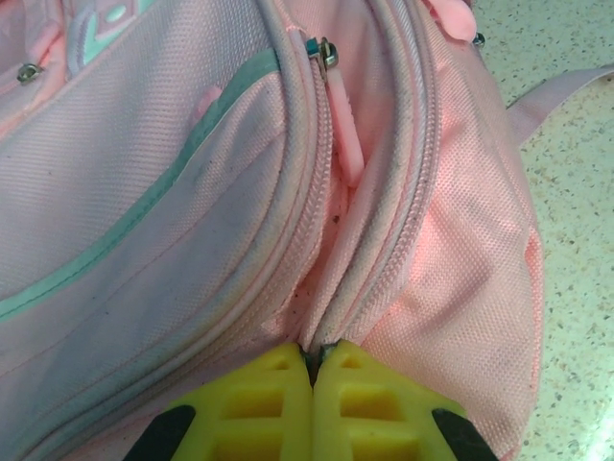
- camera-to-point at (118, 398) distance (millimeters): 96
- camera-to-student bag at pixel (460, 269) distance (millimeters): 88
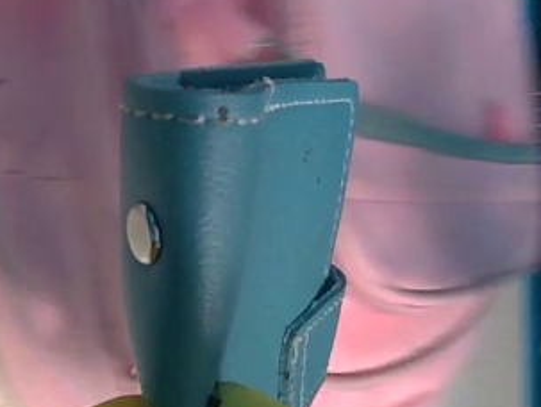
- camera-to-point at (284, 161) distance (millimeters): 93
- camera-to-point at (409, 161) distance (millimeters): 231
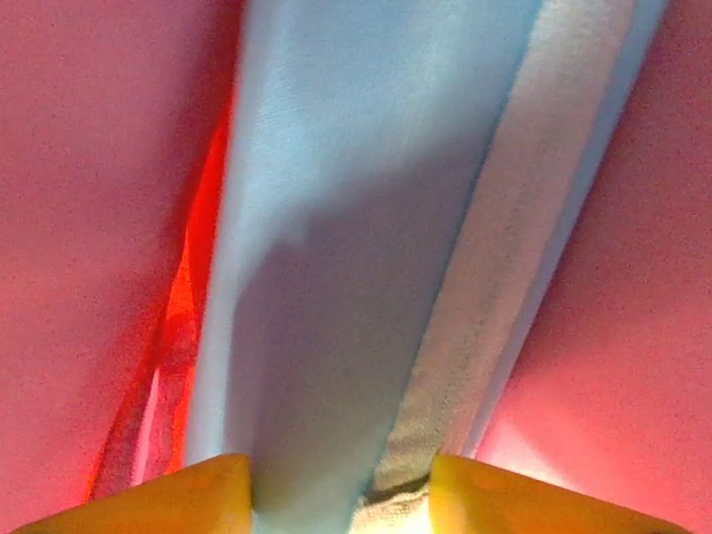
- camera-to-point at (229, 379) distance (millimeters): 92
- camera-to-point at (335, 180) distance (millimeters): 78
